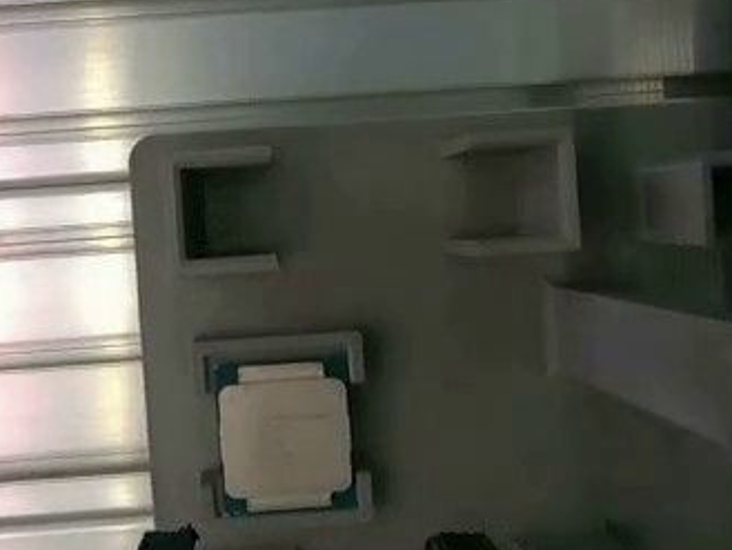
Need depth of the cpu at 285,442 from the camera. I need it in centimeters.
29.4cm
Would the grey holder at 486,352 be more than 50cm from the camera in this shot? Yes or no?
no
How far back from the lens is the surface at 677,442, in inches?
13.0in
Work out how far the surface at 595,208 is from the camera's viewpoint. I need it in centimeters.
31.8cm
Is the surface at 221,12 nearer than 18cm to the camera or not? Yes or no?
no
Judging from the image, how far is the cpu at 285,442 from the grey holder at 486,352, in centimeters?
7.7cm
